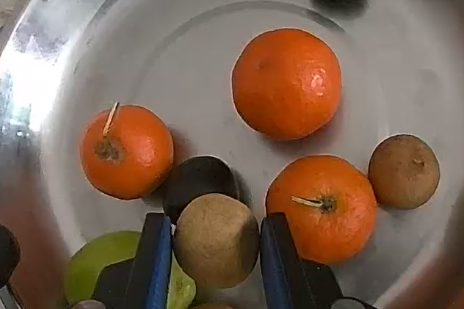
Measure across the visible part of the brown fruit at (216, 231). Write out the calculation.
Physical size ≈ 2.6 cm
Endpoints: (216, 193), (216, 289)
Size in the image = 289 − 193 = 96 px
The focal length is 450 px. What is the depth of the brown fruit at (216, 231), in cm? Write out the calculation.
Depth = focal length × physical size ÷ size in the image = 450 × 2.6 ÷ 96 = 12.2 cm
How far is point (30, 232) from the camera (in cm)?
17.7
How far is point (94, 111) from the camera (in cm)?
20.3
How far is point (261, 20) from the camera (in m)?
0.191
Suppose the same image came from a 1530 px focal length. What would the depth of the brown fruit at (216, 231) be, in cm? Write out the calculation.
Depth = focal length × physical size ÷ size in the image = 1530 × 2.6 ÷ 96 = 41.4 cm
